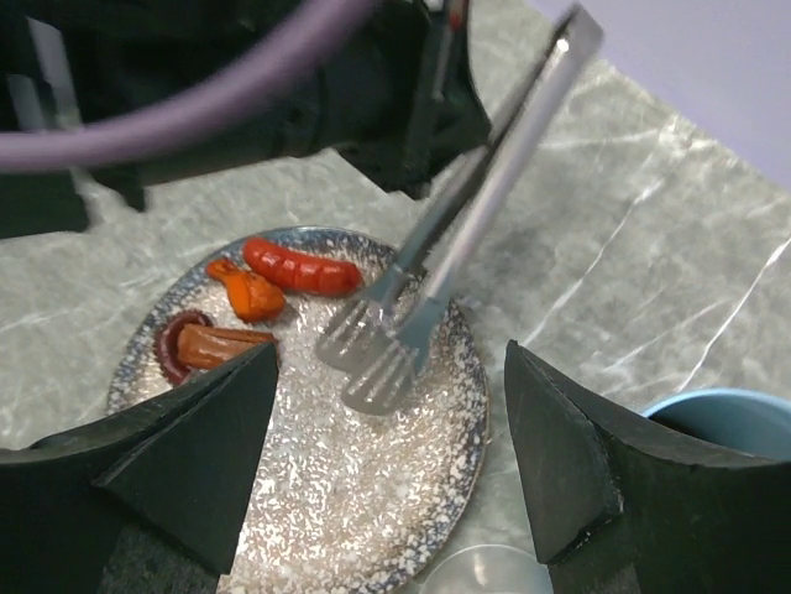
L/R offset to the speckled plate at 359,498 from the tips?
left by 1.0 in
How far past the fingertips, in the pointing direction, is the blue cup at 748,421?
approximately 0.4 in
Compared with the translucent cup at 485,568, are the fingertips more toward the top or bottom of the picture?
top
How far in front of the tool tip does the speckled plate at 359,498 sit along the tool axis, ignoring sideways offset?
approximately 0.9 in
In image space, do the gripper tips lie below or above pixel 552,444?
above
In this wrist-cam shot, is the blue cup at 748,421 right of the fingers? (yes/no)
yes
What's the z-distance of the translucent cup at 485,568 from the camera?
approximately 12.2 in
